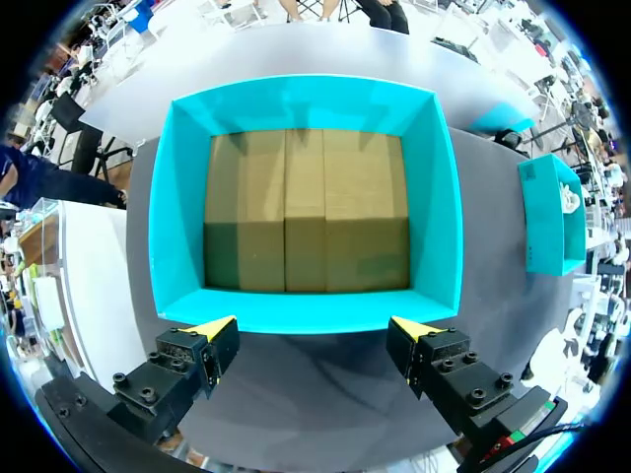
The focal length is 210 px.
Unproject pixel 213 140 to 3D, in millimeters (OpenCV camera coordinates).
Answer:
(-190, -191, 329)

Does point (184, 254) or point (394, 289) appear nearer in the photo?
point (184, 254)

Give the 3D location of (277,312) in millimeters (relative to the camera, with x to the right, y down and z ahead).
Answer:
(-44, 87, 242)

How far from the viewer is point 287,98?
0.246m

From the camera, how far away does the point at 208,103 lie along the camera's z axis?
9.10 inches

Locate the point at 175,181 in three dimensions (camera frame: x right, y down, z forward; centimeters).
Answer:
(-19.6, -8.4, 23.8)

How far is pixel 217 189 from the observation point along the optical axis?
1.084 feet

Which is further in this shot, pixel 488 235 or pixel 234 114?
pixel 488 235

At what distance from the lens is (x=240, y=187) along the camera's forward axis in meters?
0.330

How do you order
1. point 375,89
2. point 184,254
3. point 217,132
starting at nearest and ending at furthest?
point 375,89, point 184,254, point 217,132

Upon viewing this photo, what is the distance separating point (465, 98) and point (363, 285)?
84.3 cm

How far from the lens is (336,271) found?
1.087 ft

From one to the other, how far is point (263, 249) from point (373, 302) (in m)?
0.187

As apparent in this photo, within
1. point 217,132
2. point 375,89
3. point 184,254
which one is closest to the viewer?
point 375,89

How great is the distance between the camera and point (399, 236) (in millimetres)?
333

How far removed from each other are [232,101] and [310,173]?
0.174 meters

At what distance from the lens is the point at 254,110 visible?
0.271 m

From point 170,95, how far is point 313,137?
1.742ft

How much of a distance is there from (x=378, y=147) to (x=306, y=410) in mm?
544

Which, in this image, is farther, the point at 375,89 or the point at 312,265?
the point at 312,265

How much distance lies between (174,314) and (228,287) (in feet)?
0.433

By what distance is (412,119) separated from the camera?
0.889 ft

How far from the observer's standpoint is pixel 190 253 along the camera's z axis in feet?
0.939
